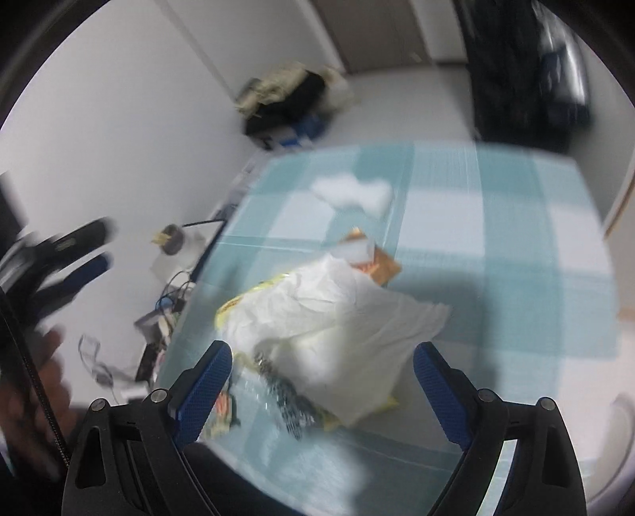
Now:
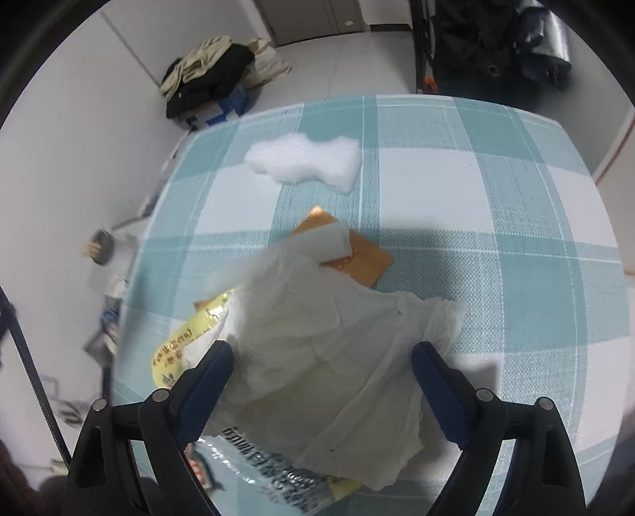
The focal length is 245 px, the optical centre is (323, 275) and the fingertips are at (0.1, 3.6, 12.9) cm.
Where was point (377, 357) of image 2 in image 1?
[373, 329]
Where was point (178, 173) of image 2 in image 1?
[259, 191]
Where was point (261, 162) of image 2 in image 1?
[321, 192]
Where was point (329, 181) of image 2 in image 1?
[367, 211]
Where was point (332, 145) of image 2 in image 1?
[371, 185]
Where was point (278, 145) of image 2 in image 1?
[334, 181]
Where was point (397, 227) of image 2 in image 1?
[410, 247]
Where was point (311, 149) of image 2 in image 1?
[357, 186]
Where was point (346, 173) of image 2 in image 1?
[378, 207]
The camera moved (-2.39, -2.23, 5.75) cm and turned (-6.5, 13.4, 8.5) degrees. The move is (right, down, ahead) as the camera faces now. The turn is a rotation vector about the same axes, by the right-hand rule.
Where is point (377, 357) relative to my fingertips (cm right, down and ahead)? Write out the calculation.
Match in image 1: (373, 329)
Lens distortion: small
With the camera's turn undone = (373, 329) rotated by (6.5, -13.4, -8.5) degrees = (320, 296)
Parallax in y = 296 − 357 = -61 px
Pixels from centre = 296 − 275 = 21 px
Depth = (focal length × move down − pixels from centre × move ahead) ÷ parallax = (245 × (-2.23) − 21 × 5.75) ÷ (-61) = (-546.35 − 120.75) ÷ (-61) = -667.1 ÷ (-61) = 10.9 cm
Right of the camera ≈ 2.5 cm
Down from the camera ≈ 3.8 cm
Offset = (right, down, depth) − fingertips = (2.5, 3.8, 10.9) − (0.1, 3.6, 12.9) = (2.4, 0.2, -2.0) cm
Would the fingertips close on that exact spot? maybe
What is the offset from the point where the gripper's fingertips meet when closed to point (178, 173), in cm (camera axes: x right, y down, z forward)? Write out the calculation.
Match in image 1: (259, 191)
Lens distortion: too large to triangulate
Depth by eye ≈ 21.8 cm
Right of the camera ≈ -16.0 cm
Down from the camera ≈ -11.2 cm
Offset = (right, down, depth) − fingertips = (-16.0, -11.2, 21.8) − (0.1, 3.6, 12.9) = (-16.1, -14.8, 8.9) cm
Would the fingertips close on that exact spot? no
